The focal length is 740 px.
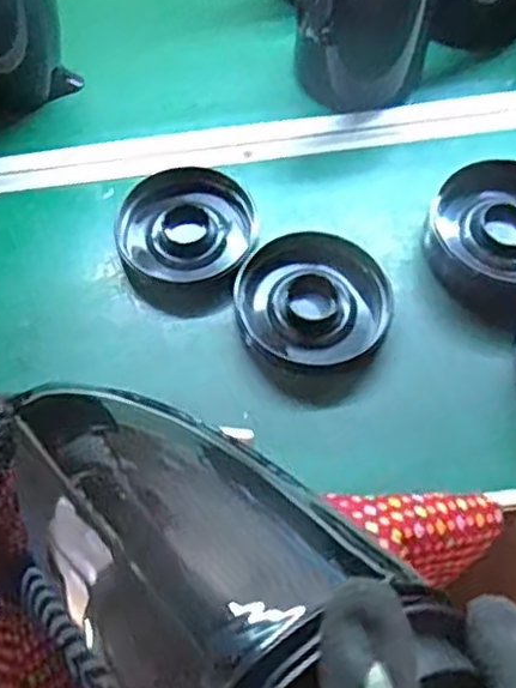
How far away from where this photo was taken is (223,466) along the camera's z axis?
33.1 centimetres

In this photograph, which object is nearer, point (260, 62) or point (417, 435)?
point (417, 435)

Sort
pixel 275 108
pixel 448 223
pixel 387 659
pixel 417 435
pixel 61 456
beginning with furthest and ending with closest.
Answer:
1. pixel 275 108
2. pixel 448 223
3. pixel 417 435
4. pixel 61 456
5. pixel 387 659

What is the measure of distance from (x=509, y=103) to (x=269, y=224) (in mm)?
272

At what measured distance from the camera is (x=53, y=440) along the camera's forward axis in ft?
1.057

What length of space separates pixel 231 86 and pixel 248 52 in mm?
61

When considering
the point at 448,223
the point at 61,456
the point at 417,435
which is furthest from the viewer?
the point at 448,223

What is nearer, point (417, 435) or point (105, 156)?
point (417, 435)

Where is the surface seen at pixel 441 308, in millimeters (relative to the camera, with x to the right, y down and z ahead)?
(152, -33, 642)

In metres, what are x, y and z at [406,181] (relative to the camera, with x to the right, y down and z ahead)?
(0.135, -0.150, 0.676)

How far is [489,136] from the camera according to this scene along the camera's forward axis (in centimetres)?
70.4

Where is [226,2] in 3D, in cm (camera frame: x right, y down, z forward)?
(-3.5, -40.5, 83.0)

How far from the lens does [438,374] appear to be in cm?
61.9

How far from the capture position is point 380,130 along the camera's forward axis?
2.321ft

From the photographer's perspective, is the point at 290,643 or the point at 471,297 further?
the point at 471,297

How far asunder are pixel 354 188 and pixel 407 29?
0.160 metres

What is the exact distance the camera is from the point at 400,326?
24.94 inches

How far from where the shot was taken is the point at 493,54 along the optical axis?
0.759m

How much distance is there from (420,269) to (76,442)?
16.11 inches

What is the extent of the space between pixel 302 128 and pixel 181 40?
0.768 feet

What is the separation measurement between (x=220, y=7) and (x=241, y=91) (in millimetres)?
161

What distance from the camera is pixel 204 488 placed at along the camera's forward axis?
33.3 centimetres

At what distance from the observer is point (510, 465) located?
0.595 meters
